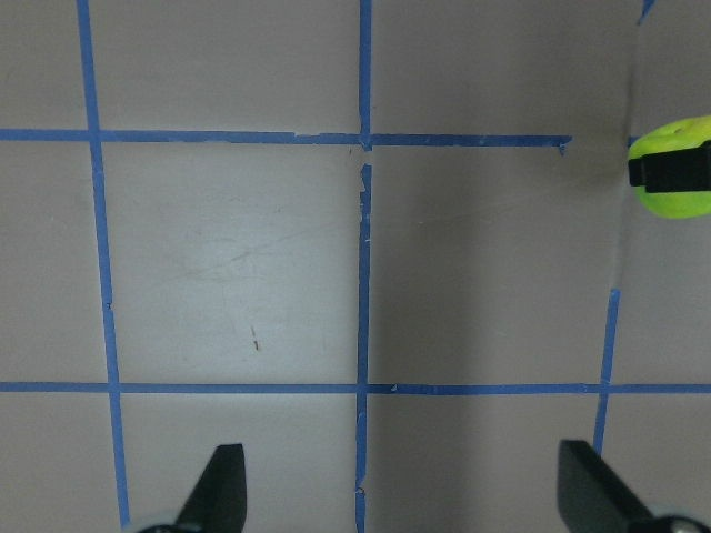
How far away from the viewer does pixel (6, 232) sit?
467 millimeters

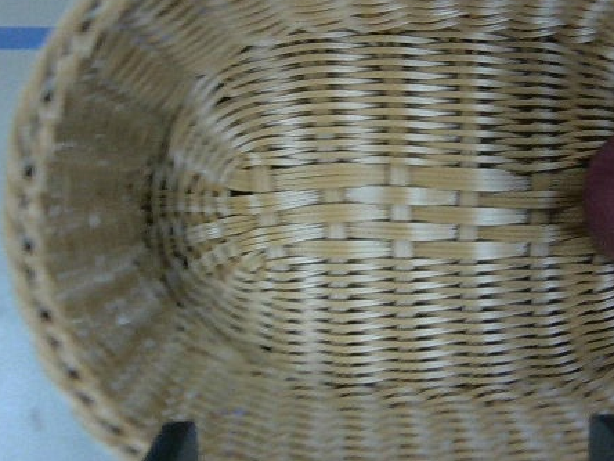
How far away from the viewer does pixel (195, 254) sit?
300 millimeters

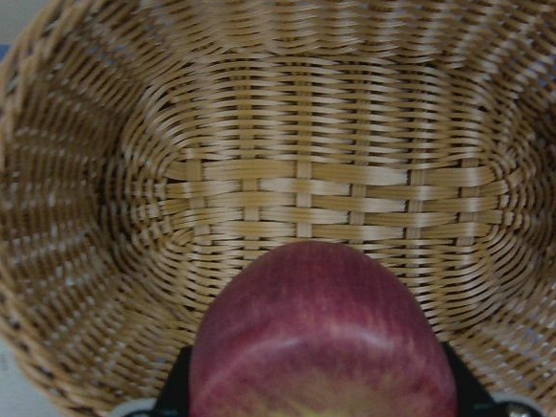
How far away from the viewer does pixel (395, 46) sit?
235 millimeters

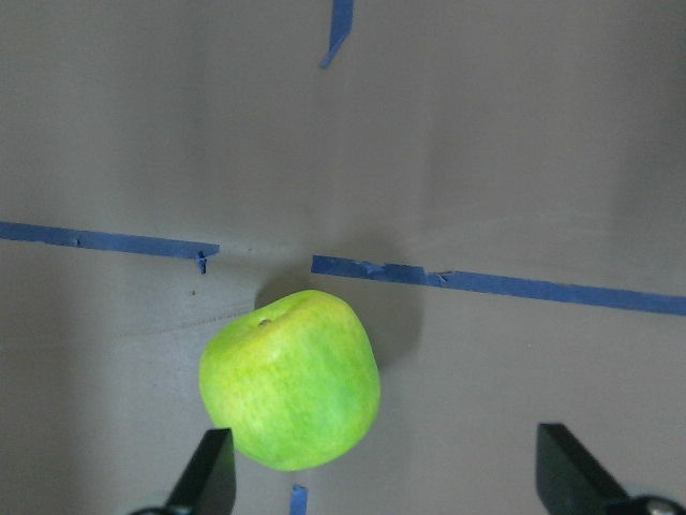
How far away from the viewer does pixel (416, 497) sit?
290 millimeters

